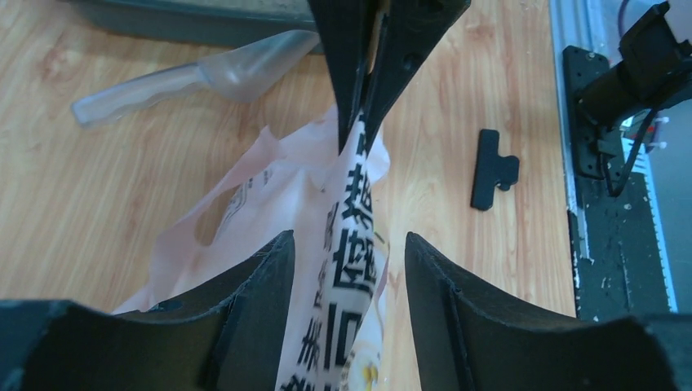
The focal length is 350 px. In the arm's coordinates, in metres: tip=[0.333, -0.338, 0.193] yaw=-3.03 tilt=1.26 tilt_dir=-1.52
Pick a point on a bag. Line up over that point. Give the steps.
Bag: at (303, 191)
Going straight down, the gripper lands at: (347, 242)
Gap right in the picture ≈ -0.019 m
Gap up in the picture ≈ 0.037 m
Picture right, in the arm's axes = (cos(yaw), sin(yaw)) = (cos(-3.03), sin(-3.03)) = (-0.994, -0.111)
Picture up, in the arm's axes = (-sin(yaw), cos(yaw)) = (0.111, -0.994)
Move = gap right × picture right + gap up × picture up = -0.019 × (-0.994, -0.111) + 0.037 × (0.111, -0.994) = (0.023, -0.035) m
New position = tip + move = (0.333, -0.338) + (0.023, -0.035) = (0.356, -0.373) m
Distance to move = √(0.023² + (-0.035)²) = 0.042 m
Lined up before the move (within 0.02 m)? 0.042 ≥ 0.02, so no
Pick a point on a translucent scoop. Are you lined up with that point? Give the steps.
Translucent scoop: at (238, 72)
Going straight down, the gripper lands at: (347, 242)
Gap right in the picture ≈ -0.081 m
Gap up in the picture ≈ 0.183 m
Picture right, in the arm's axes = (cos(yaw), sin(yaw)) = (cos(-3.03), sin(-3.03)) = (-0.994, -0.111)
Picture up, in the arm's axes = (-sin(yaw), cos(yaw)) = (0.111, -0.994)
Move = gap right × picture right + gap up × picture up = -0.081 × (-0.994, -0.111) + 0.183 × (0.111, -0.994) = (0.101, -0.173) m
New position = tip + move = (0.333, -0.338) + (0.101, -0.173) = (0.434, -0.511) m
Distance to move = √(0.101² + (-0.173)²) = 0.200 m
Lined up (within 0.02 m)? 0.200 ≥ 0.02, so no
